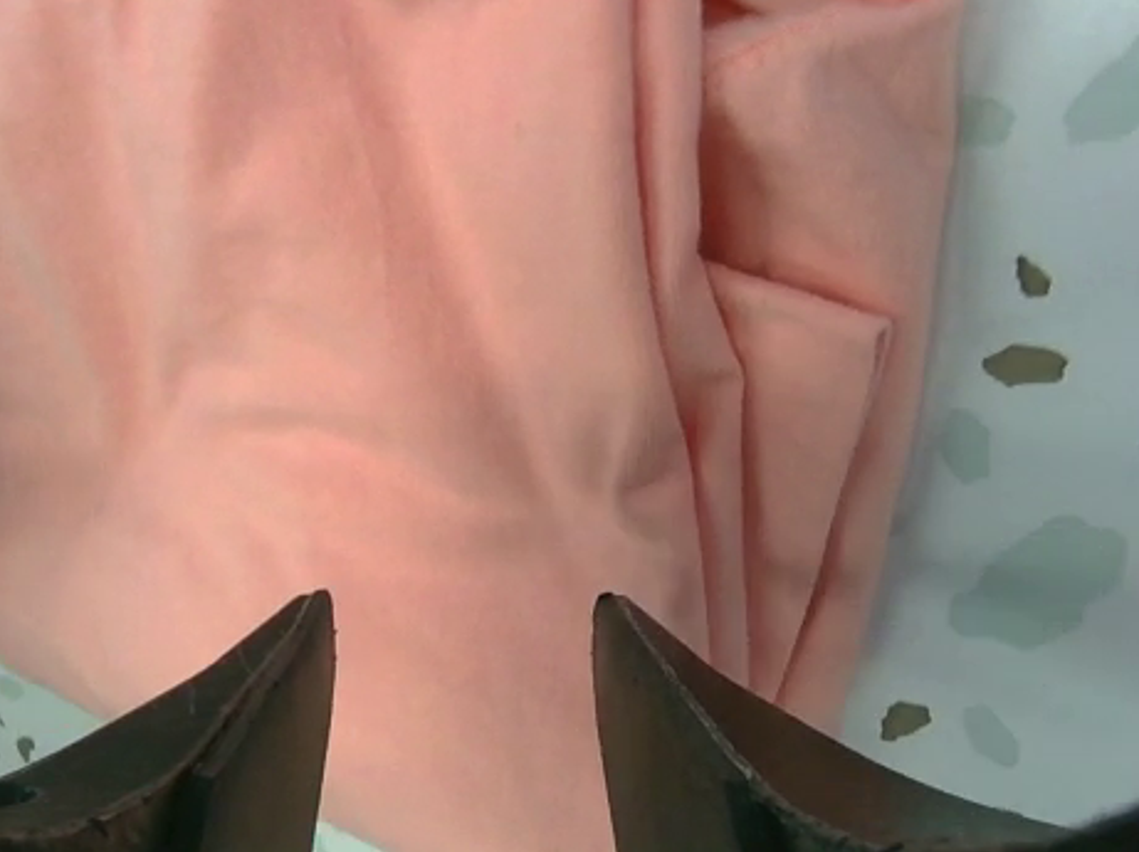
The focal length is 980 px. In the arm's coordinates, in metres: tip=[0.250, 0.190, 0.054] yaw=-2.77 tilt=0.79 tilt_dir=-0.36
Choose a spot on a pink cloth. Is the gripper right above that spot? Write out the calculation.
Pink cloth: at (441, 258)
Going straight down, the gripper lands at: (562, 553)
Error right in the image ≈ -0.024 m
Error up in the image ≈ 0.049 m
Image right, in the arm's axes = (cos(yaw), sin(yaw)) = (cos(-2.77), sin(-2.77)) = (-0.932, -0.363)
Image up, in the arm's axes = (-sin(yaw), cos(yaw)) = (0.363, -0.932)
Move = error right × image right + error up × image up = -0.024 × (-0.932, -0.363) + 0.049 × (0.363, -0.932) = (0.040, -0.037) m
Target = tip + move = (0.250, 0.190) + (0.040, -0.037) = (0.290, 0.153) m
Length of the move = √(0.040² + (-0.037)²) = 0.054 m
Lined up (within 0.02 m)? 0.054 ≥ 0.02, so no
